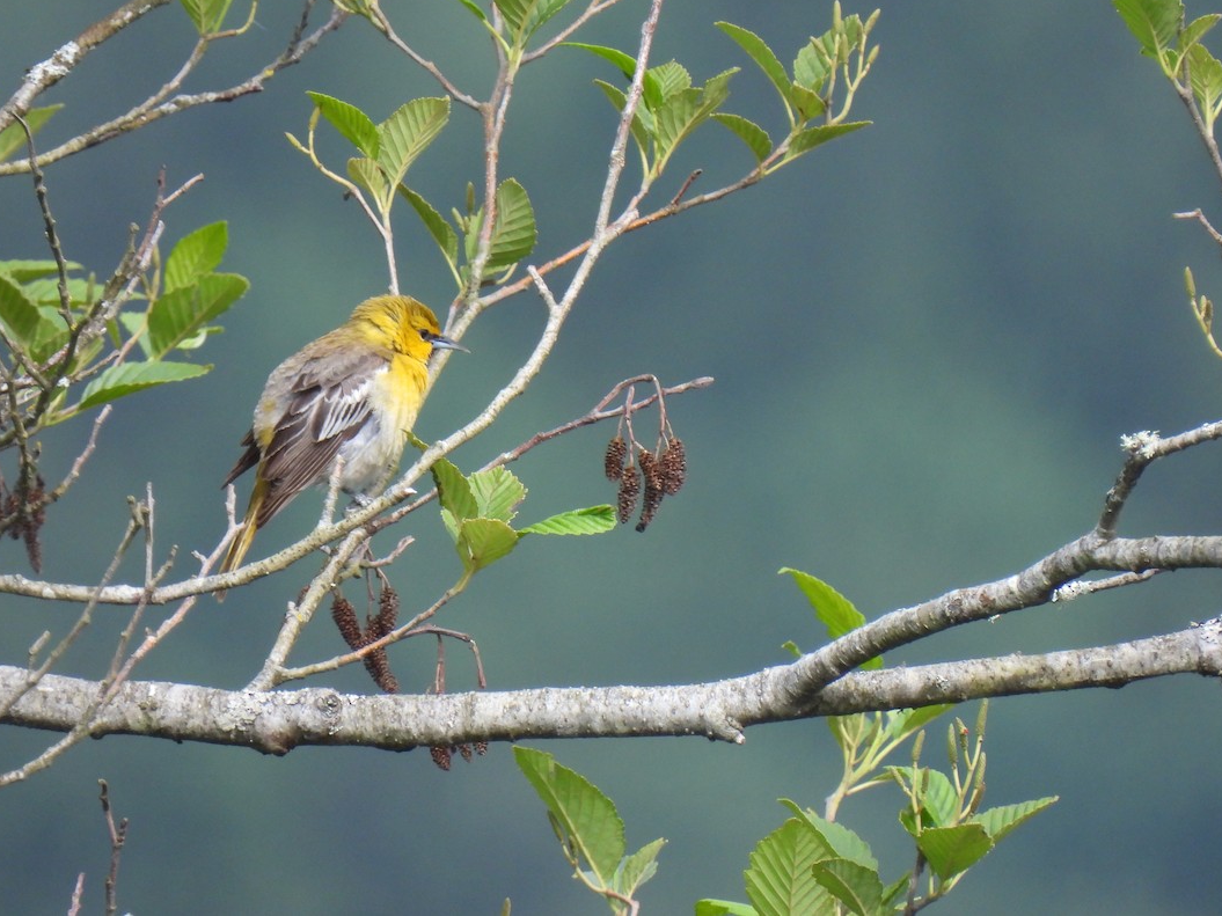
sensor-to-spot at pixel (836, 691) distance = 0.665 m.
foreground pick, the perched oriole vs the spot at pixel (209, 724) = The spot at pixel (209, 724).
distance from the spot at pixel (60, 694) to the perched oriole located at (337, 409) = 0.297 m.
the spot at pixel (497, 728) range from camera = 0.686 m.
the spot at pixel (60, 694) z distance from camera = 0.729 m.
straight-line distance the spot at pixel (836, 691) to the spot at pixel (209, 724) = 0.194 m.
